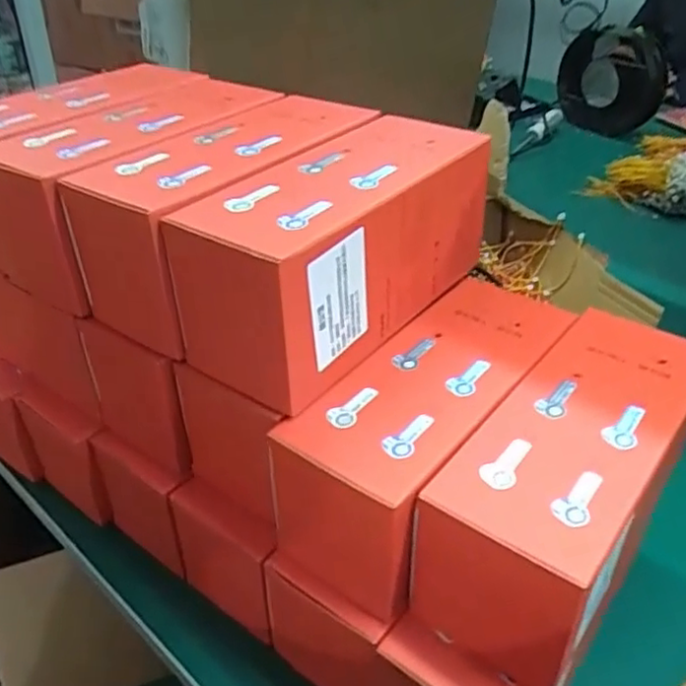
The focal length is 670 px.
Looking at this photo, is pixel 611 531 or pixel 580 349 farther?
pixel 580 349

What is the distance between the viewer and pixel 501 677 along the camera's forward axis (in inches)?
12.10

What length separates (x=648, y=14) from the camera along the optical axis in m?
1.336

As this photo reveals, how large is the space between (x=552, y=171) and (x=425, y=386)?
78.7 cm

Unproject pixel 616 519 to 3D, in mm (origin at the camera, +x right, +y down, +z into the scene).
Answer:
(109, 71, 267)

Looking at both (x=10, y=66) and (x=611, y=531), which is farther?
(x=10, y=66)

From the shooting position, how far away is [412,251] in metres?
0.349

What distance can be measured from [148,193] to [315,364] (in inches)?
4.50

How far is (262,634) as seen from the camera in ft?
1.310

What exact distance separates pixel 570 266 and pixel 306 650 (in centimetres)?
45.1

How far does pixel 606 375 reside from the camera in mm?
342

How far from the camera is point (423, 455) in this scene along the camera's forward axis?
0.300m

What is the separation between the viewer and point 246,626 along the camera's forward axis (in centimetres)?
40.4

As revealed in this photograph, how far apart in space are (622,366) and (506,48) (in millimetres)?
829

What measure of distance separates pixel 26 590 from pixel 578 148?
0.998 metres

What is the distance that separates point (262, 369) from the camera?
32.1 cm

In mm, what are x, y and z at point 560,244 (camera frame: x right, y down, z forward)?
(220, -99, 675)

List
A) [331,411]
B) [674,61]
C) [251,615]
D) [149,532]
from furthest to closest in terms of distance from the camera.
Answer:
[674,61] > [149,532] > [251,615] > [331,411]

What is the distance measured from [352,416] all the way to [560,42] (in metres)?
0.930

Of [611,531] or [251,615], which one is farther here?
[251,615]

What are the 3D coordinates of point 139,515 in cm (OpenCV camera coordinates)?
(-13.3, 11.3, 43.8)

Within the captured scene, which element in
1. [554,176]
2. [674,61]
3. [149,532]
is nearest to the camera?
[149,532]

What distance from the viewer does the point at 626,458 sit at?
11.56 inches
